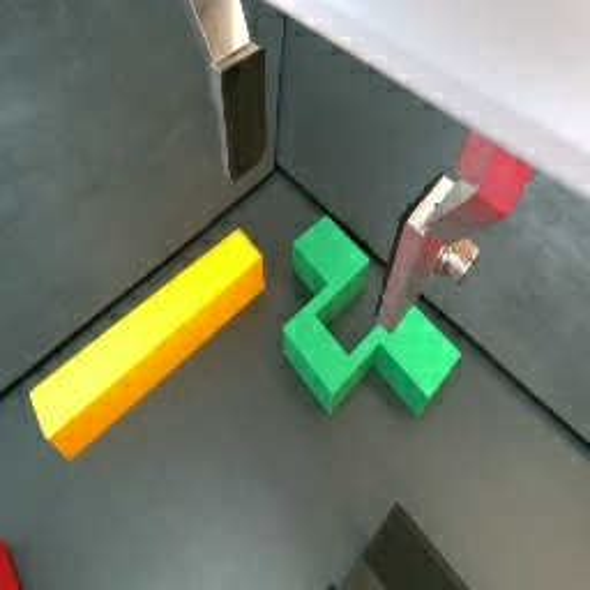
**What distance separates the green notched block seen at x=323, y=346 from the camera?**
That's 29.9 cm.

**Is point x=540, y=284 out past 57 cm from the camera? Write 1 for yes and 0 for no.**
0

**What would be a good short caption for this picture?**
Gripper above colourful blocks in a grey bin

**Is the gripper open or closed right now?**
The gripper is open, with its fingers spread apart.

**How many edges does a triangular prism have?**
A triangular prism has nine edges.

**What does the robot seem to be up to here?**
It seems to be reaching into a grey bin to pick up coloured blocks.

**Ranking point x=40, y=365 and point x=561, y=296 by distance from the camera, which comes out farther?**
Point x=40, y=365 sits farther back.

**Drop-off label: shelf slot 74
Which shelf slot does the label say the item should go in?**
It should go in shelf slot 74.

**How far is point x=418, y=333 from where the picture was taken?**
Approximately 30.4 cm.

